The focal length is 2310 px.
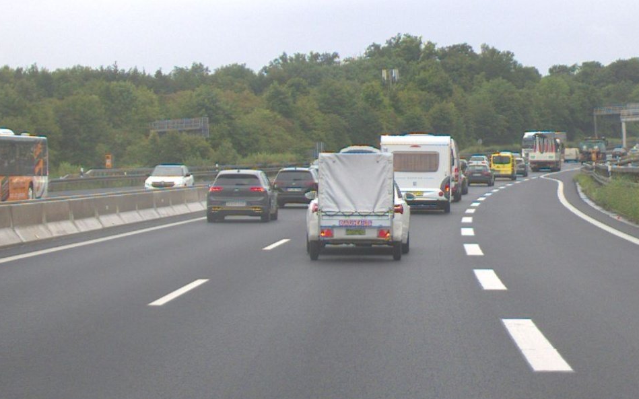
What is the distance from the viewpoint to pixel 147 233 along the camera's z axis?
5252 cm

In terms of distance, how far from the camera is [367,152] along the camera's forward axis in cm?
3743

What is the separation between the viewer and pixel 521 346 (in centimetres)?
1992

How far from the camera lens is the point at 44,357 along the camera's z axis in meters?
18.7

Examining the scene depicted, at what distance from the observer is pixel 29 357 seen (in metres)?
18.7

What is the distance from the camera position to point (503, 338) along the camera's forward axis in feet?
68.0

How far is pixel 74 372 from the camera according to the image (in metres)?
17.3

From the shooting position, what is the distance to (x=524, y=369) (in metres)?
17.8

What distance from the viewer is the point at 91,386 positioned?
1620cm
